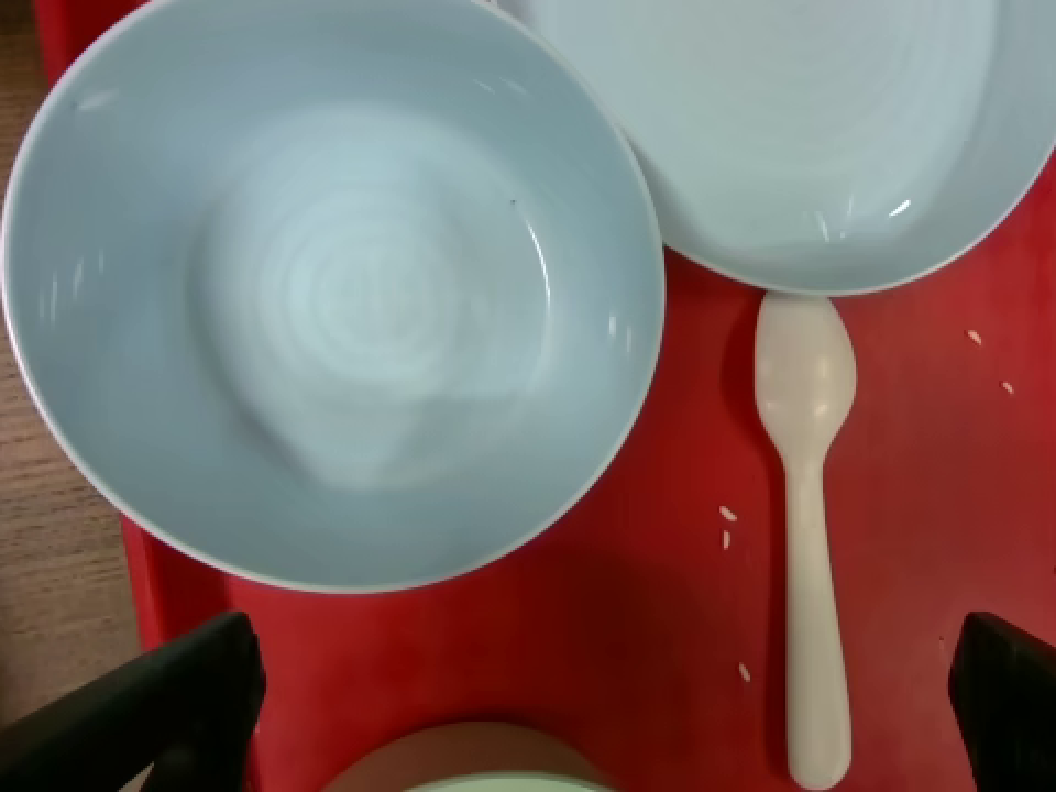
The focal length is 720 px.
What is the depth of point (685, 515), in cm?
20.9
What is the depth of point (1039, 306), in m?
0.242
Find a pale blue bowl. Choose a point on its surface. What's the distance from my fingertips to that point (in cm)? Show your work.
Where the fingertips would meet: at (605, 650), depth ≈ 9.5 cm
Pale blue bowl: at (326, 287), depth ≈ 17.6 cm
Ahead = object depth - fingertip depth = 17.6 - 9.5 = 8.1 cm
Right of the fingertips ≈ -7.0 cm
Down from the fingertips ≈ -6.1 cm
Distance = √(ahead² + right² + down²) = √(8.1² + (-7.0)² + (-6.1)²) = 12.3 cm
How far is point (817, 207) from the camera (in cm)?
21.2
